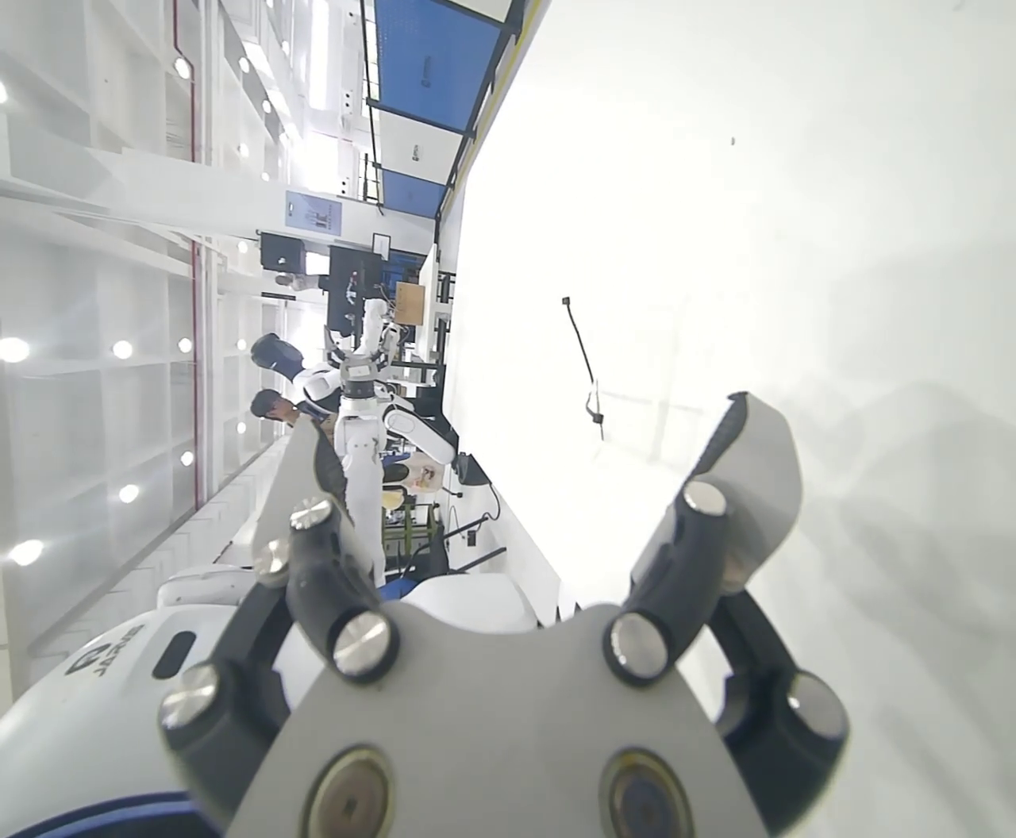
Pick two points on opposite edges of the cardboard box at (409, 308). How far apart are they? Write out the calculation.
Real span: about 23.2 cm
Edge pixels: (408, 324), (411, 283)
Span in the image = sqrt((411 - 408)^2 + (324 - 283)^2) = 41 px
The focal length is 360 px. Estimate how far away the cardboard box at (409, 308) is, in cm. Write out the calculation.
Distance from the camera = focal length * real span / span in the image = 360 * 23.2 / 41 = 203.7 cm
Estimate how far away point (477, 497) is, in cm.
274.6
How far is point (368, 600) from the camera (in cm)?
6.6
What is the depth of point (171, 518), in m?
3.876
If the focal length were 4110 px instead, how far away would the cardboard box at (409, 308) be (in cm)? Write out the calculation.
Distance from the camera = focal length * real span / span in the image = 4110 * 23.2 / 41 = 2325.7 cm
